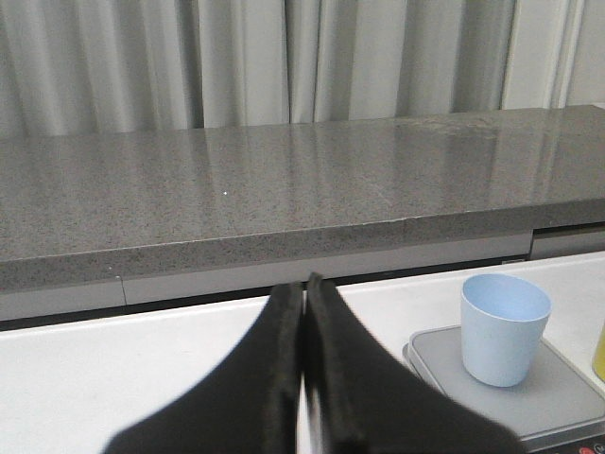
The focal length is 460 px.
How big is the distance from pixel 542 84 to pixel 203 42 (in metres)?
0.912

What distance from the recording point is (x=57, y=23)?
1.012 meters

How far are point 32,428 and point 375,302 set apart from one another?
1.327 feet

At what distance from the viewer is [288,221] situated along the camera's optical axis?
63.0 centimetres

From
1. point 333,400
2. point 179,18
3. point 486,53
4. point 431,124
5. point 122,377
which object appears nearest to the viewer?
point 333,400

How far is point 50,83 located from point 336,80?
66.7 cm

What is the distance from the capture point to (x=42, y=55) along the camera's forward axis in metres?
1.012

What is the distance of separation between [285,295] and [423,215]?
55.3cm

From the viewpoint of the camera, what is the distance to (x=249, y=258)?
609 millimetres

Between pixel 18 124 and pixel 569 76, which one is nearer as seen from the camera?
pixel 18 124

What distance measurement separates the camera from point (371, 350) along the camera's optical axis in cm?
8.5

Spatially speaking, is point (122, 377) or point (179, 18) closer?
point (122, 377)

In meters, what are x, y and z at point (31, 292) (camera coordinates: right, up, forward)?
(-0.333, -0.106, 0.574)

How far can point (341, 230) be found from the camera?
0.618 meters

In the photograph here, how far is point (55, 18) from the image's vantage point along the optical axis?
1006 millimetres

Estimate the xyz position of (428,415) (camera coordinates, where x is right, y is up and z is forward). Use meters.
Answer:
(0.017, -0.029, 0.064)

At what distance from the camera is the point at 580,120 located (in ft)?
3.761

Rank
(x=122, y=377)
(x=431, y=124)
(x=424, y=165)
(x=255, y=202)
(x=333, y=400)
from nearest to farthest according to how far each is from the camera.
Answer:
(x=333, y=400) < (x=122, y=377) < (x=255, y=202) < (x=424, y=165) < (x=431, y=124)

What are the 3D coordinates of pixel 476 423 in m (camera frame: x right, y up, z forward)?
(0.023, -0.029, 0.062)

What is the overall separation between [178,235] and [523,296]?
404 millimetres

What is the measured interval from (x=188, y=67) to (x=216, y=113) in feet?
0.400

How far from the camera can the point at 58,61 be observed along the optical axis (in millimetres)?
1035

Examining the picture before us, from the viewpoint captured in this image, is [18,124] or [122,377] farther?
[18,124]
